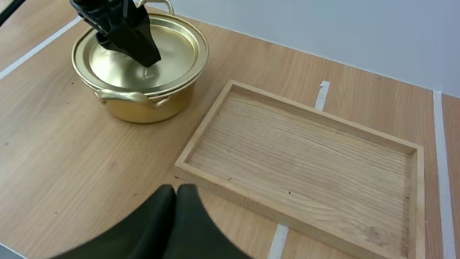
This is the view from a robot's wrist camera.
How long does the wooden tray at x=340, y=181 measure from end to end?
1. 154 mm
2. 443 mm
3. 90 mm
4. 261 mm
4
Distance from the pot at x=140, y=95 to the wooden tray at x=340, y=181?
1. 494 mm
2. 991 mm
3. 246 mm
3
